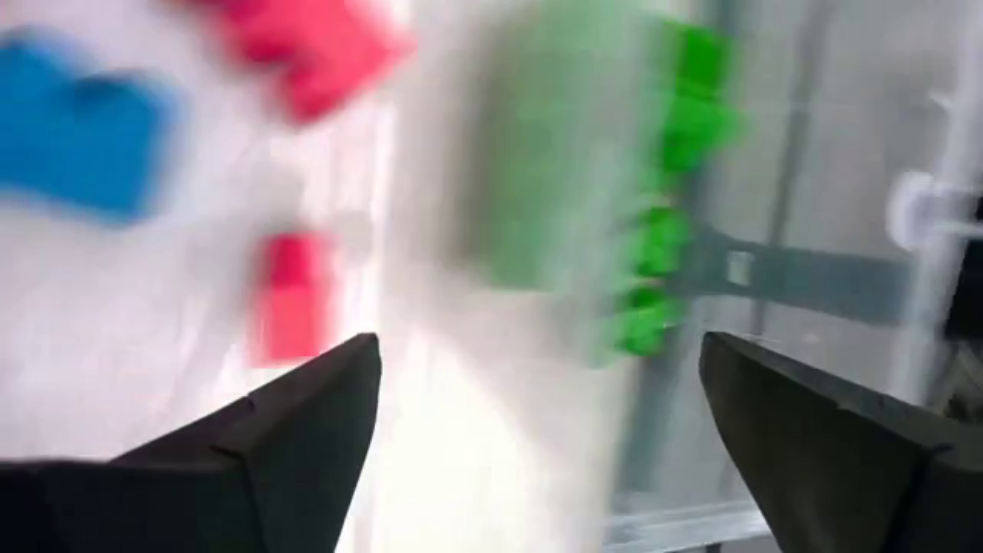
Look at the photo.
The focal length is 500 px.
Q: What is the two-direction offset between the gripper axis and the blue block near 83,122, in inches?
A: To center the blue block near 83,122 on the tool axis, the gripper moves 6.3 in to the left and 1.8 in up.
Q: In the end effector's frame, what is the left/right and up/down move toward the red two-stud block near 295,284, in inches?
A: Move the gripper 3.8 in to the left and 0.9 in down.
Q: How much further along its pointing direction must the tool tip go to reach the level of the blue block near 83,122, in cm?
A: 9.6 cm forward.
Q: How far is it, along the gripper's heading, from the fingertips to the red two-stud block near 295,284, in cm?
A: 10.8 cm in the pointing direction.
